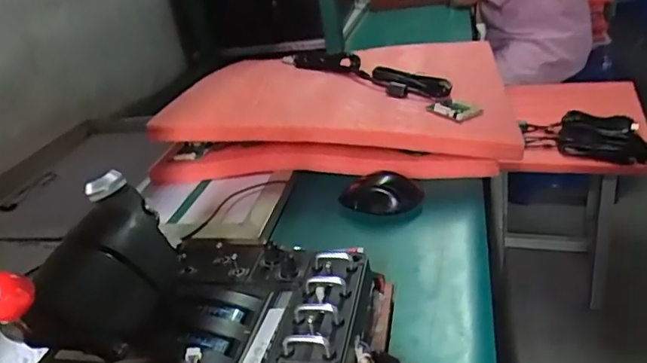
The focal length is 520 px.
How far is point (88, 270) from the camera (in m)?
0.36
